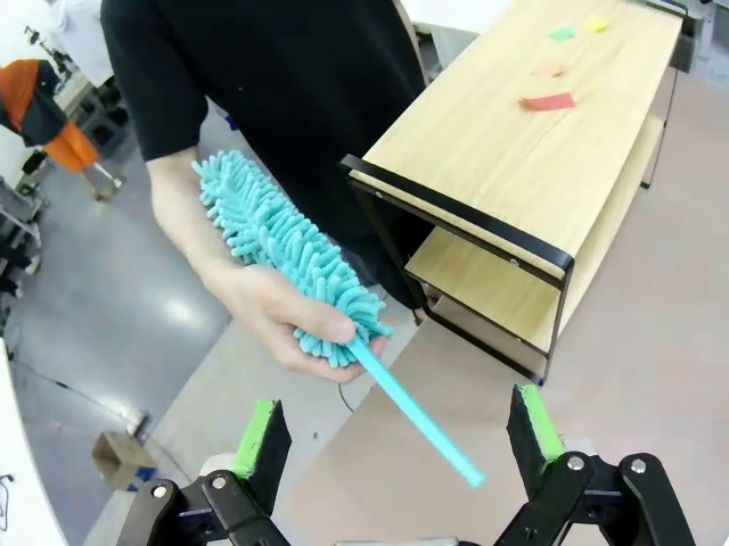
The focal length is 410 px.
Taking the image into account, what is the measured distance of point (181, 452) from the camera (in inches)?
66.69

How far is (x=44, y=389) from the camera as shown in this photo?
2.259 m

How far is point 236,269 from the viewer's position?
30.8 cm

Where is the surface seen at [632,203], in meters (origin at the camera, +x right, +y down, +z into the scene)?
(0.445, -0.129, 0.590)

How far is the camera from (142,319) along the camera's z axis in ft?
7.048

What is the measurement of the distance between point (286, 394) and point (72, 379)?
5.609 ft

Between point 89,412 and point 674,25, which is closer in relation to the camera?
point 674,25

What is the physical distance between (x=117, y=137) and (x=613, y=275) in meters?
4.214

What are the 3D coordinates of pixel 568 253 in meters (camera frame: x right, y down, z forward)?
(0.133, -0.018, 0.252)

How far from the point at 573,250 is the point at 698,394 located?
16.50 inches

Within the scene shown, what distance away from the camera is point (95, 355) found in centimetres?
218.5

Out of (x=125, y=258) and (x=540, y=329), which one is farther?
(x=125, y=258)

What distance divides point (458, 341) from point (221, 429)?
1450 mm

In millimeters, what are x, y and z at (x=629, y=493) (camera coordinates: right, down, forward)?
(64, 52, 77)

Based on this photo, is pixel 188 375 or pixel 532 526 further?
pixel 188 375

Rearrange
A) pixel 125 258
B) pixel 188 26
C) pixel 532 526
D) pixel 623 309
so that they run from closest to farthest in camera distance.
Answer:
pixel 532 526 → pixel 188 26 → pixel 623 309 → pixel 125 258

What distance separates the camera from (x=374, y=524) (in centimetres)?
51.9

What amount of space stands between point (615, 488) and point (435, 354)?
0.527 m

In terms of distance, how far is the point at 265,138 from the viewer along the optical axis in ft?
1.964

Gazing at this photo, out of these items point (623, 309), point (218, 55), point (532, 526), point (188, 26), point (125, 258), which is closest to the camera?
point (532, 526)

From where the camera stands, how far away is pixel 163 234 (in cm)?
240.7

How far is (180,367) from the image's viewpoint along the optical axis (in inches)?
74.89

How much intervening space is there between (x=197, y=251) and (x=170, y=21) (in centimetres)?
31.1
